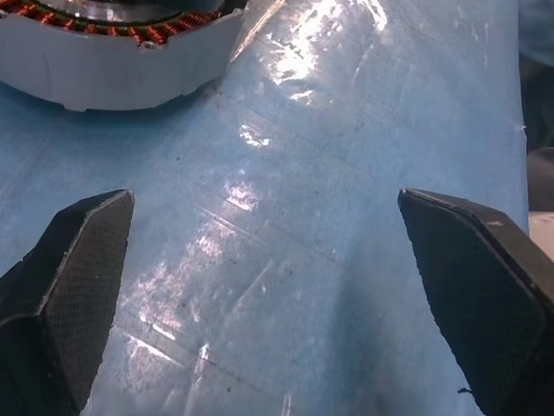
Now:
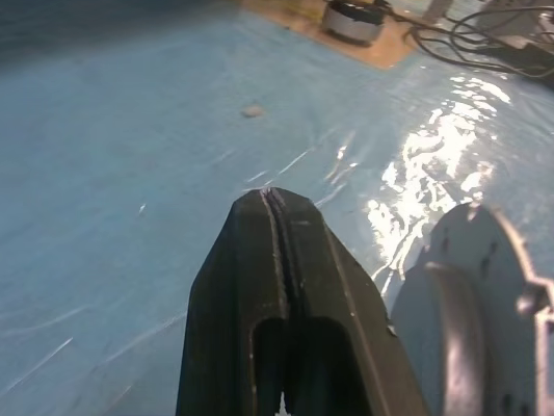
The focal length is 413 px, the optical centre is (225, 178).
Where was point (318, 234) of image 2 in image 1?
on the gripper
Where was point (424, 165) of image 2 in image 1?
out of view
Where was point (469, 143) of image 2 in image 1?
out of view
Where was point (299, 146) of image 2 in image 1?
out of view
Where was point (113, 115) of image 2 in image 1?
out of view
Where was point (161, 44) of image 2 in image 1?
out of view
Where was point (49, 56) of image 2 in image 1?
out of view
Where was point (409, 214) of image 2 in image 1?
out of view
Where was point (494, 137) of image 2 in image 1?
out of view
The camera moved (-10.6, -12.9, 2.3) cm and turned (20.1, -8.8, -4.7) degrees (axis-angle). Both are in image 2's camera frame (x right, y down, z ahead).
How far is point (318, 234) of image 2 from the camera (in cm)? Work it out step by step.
Same point in image 1: it moves with the camera, so can't triangulate
Depth: about 7.5 cm
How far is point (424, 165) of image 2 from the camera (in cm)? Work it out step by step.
Same point in image 1: out of view, so can't triangulate
Depth: about 34.7 cm
